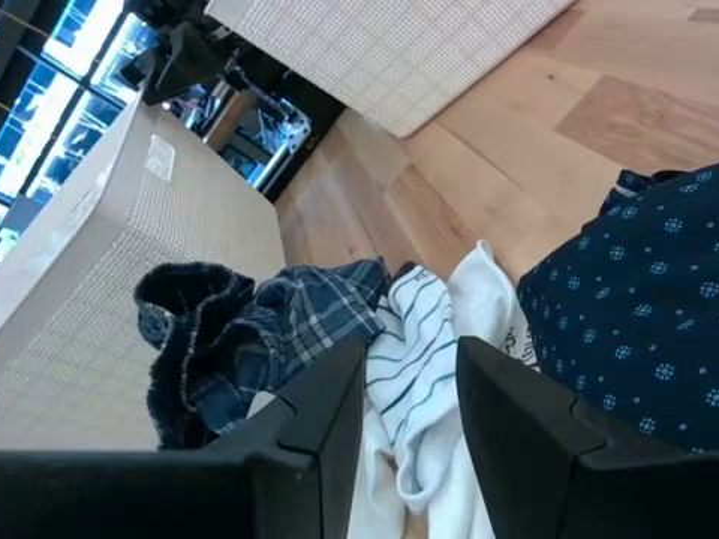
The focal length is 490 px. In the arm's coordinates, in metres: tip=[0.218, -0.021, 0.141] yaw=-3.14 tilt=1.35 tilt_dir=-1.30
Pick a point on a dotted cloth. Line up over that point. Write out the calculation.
Dotted cloth: at (682, 304)
Spot straight below the gripper: (704, 530)
Offset right in the image ≈ 0.044 m, after correcting for the viewing angle (in raw pixels, the point is left of the landing spot)
Offset up in the image ≈ 0.033 m
Image right, in the arm's axes = (cos(yaw), sin(yaw)) = (cos(-3.14), sin(-3.14)) = (-1.000, -0.002)
Image up, in the arm's axes = (-sin(yaw), cos(yaw)) = (0.002, -1.000)
Move = offset right * image right + offset up * image up = 0.044 * (-1.000, -0.002) + 0.033 * (0.002, -1.000) = (-0.044, -0.033) m
New position = tip + move = (0.218, -0.021) + (-0.044, -0.033) = (0.174, -0.054) m
Length of the move = sqrt((-0.044)^2 + (-0.033)^2) = 0.055 m
Lined up before moving (within 0.02 m)? 0.055 >= 0.02, so no
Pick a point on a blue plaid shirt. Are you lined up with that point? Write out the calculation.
Blue plaid shirt: at (238, 336)
Spot straight below the gripper: (704, 530)
Offset right in the image ≈ -0.161 m
Offset up in the image ≈ 0.132 m
Image right, in the arm's axes = (cos(yaw), sin(yaw)) = (cos(-3.14), sin(-3.14)) = (-1.000, -0.002)
Image up, in the arm's axes = (-sin(yaw), cos(yaw)) = (0.002, -1.000)
Move = offset right * image right + offset up * image up = -0.161 * (-1.000, -0.002) + 0.132 * (0.002, -1.000) = (0.161, -0.132) m
New position = tip + move = (0.218, -0.021) + (0.161, -0.132) = (0.379, -0.153) m
Length of the move = sqrt(0.161^2 + (-0.132)^2) = 0.208 m
Lined up (within 0.02 m)? 0.208 >= 0.02, so no
